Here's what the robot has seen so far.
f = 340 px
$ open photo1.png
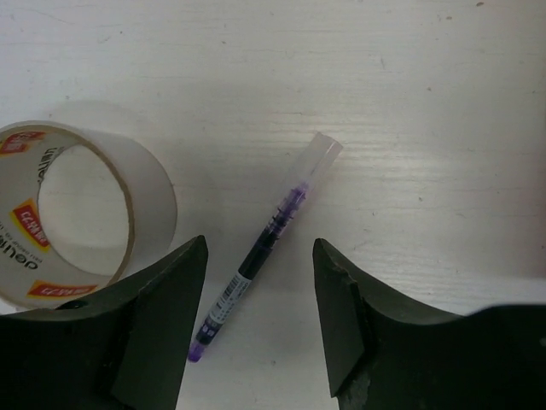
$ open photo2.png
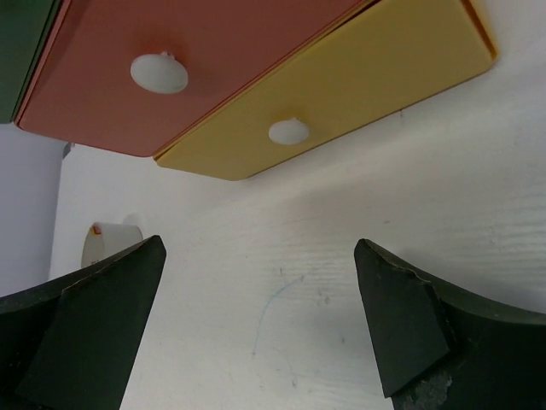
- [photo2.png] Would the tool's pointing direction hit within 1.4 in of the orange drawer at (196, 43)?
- No.
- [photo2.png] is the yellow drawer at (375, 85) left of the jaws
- No.
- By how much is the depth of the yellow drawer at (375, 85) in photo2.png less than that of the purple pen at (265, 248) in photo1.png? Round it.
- 1 in.
